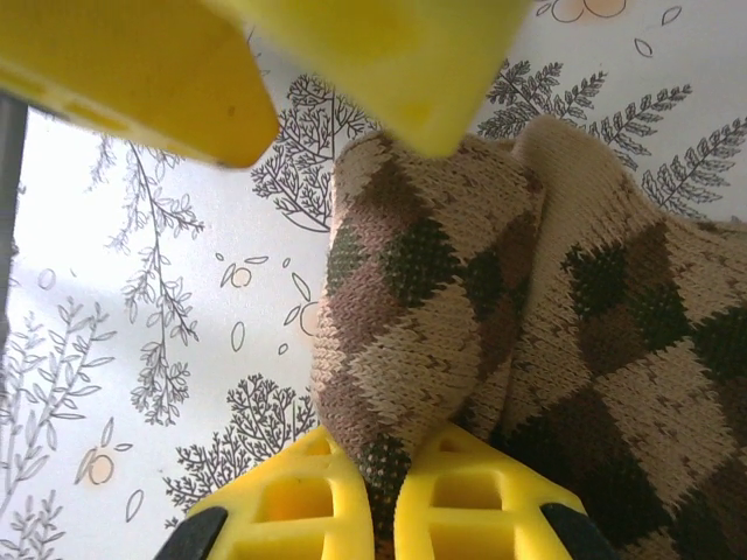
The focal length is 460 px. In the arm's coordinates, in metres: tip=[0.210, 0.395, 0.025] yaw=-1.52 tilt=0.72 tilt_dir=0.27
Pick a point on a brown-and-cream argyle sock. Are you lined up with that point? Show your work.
Brown-and-cream argyle sock: pixel (621, 366)
Going straight down, the gripper lands at: (395, 445)
Offset right in the image: about 0.050 m
Offset up in the image: about 0.015 m
Image right, in the arm's axes = (cos(yaw), sin(yaw)) = (cos(-1.52), sin(-1.52)) = (0.051, -0.999)
Image up, in the arm's axes = (-sin(yaw), cos(yaw)) = (0.999, 0.051)
Move = offset right * image right + offset up * image up = 0.050 * (0.051, -0.999) + 0.015 * (0.999, 0.051) = (0.018, -0.049) m
Target = tip + move = (0.210, 0.395) + (0.018, -0.049) = (0.228, 0.346) m
Length of the move = sqrt(0.018^2 + (-0.049)^2) = 0.052 m
Lined up (within 0.02 m)? 0.052 >= 0.02, so no
